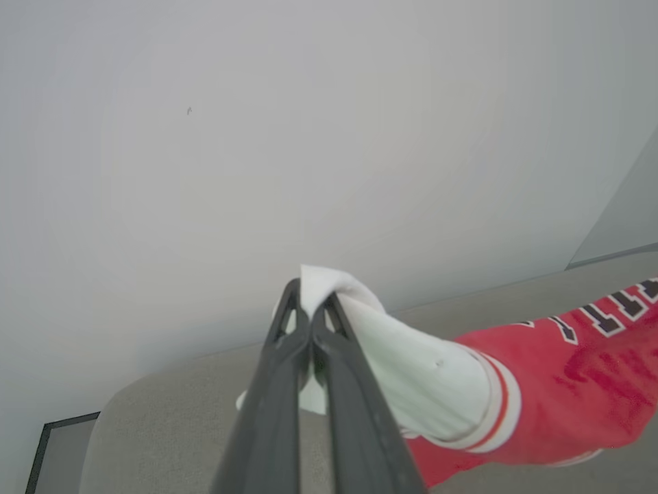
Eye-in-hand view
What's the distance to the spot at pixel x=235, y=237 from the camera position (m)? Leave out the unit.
0.519
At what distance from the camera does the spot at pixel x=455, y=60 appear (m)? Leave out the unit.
0.396
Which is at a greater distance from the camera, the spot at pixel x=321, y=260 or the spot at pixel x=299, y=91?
spot at pixel x=321, y=260
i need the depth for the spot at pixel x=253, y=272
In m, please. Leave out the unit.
0.581
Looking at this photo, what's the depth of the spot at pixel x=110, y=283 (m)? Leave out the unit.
0.519
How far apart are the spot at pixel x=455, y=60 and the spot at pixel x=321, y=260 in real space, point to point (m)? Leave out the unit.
0.351
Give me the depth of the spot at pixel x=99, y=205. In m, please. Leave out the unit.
0.440
